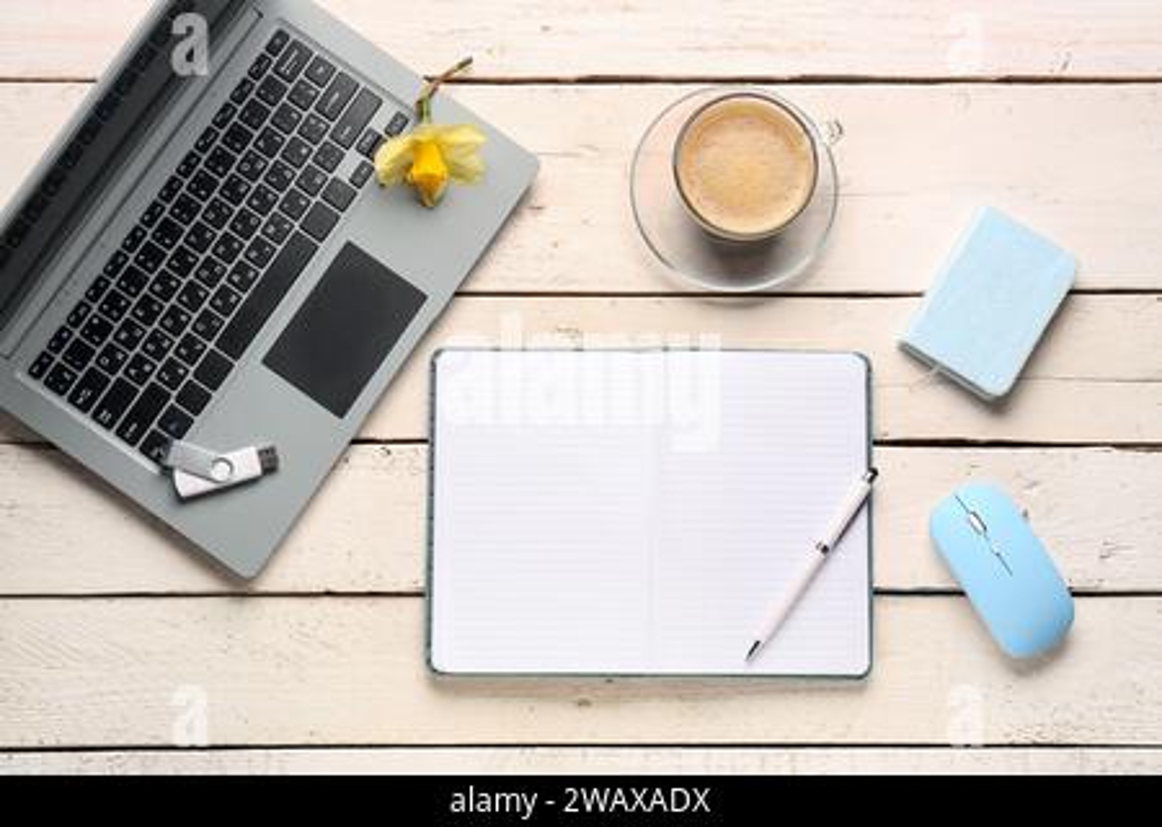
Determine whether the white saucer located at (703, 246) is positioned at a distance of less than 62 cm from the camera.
no
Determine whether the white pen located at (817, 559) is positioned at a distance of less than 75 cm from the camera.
no
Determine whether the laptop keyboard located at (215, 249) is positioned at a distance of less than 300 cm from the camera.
yes
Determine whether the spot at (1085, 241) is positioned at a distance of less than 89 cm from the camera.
no
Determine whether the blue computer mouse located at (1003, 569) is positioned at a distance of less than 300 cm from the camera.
yes
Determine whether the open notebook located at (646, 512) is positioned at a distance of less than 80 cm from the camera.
no
